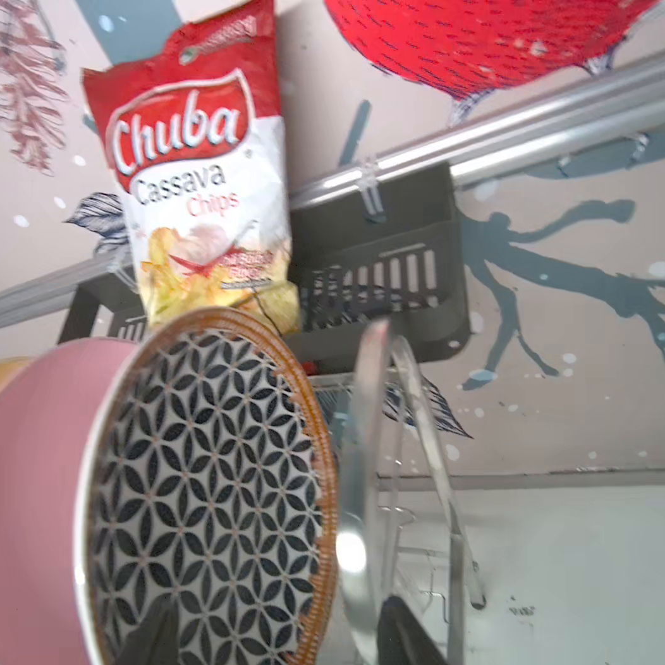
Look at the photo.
By how much, and which way, is the pink plate at pixel (13, 475) off to the side of the gripper? [millimeters]
=> Left 142 millimeters
Determine if the end effector, advanced 50 millimeters along its pointing direction, would still be short of the pink plate at pixel (13, 475). Yes or no?
=> Yes
Is the leaf-print bowl at pixel (207, 485) right of the gripper or left of it?
=> Left
Along the approach vector, what's the offset from the TCP to the leaf-print bowl at pixel (207, 485)? [millimeters]
=> ~118 millimeters
